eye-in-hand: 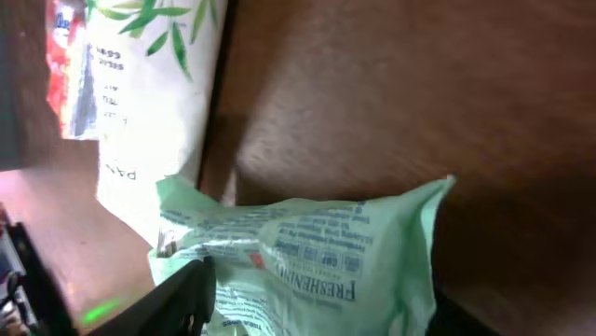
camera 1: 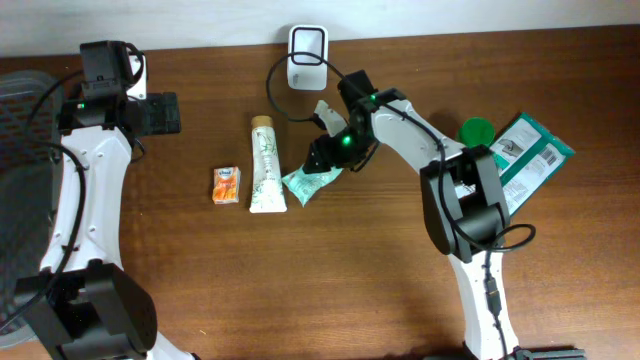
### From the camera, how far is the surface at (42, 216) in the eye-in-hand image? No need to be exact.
Estimated at 378 mm.

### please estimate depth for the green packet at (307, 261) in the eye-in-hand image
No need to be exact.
The depth is 80 mm.

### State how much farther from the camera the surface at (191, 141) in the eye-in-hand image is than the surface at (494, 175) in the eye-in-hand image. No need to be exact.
Close to 52 mm.

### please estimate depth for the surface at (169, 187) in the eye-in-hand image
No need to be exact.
Roughly 120 mm.

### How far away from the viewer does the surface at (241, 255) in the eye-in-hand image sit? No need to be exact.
The depth is 91 mm.

